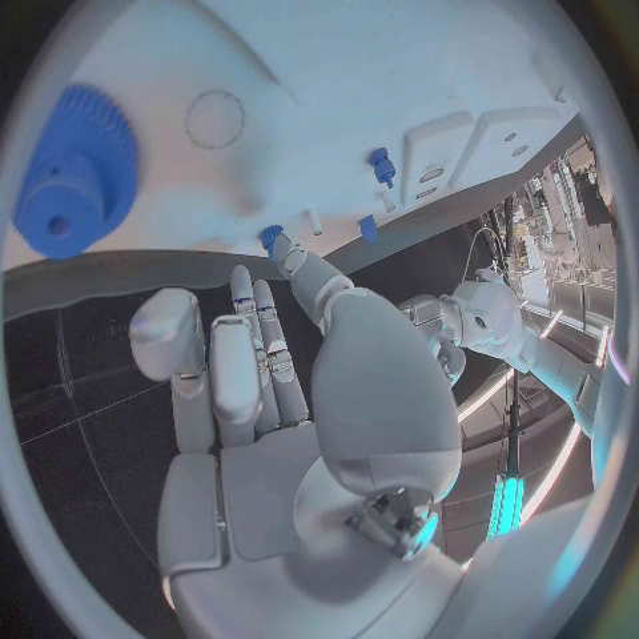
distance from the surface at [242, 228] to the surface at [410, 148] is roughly 13 cm
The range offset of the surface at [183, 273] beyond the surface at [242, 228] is 2 cm.
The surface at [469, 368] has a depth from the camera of 99 cm.
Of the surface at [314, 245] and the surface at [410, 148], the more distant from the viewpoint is the surface at [314, 245].
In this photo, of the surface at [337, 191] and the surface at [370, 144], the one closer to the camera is the surface at [370, 144].
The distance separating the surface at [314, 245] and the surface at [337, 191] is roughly 12 cm.
